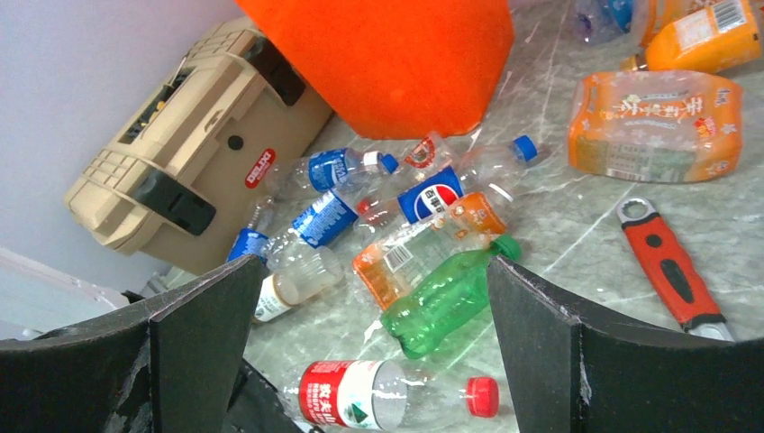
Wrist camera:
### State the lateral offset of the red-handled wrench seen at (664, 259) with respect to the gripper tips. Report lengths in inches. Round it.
right: 10 in

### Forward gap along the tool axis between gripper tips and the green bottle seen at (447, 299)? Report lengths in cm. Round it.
~10 cm

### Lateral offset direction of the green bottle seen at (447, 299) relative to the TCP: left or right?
right

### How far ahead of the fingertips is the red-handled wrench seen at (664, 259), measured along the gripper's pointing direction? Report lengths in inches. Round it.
~4 in

